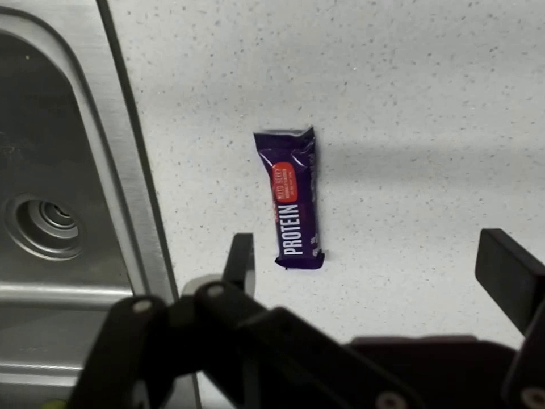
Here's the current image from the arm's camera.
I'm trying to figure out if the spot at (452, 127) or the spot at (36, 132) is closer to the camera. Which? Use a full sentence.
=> Of the spot at (36, 132) and the spot at (452, 127), the one nearer the lens is the spot at (452, 127).
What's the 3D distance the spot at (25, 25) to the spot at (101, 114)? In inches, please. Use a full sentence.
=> Measured in 3D, the distance from the spot at (25, 25) to the spot at (101, 114) is 3.1in.
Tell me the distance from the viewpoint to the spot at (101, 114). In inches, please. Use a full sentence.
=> The distance between the lens and the spot at (101, 114) is 13.4in.
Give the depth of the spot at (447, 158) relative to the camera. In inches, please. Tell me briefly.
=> The depth of the spot at (447, 158) is 13.2in.
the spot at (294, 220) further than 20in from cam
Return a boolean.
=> False
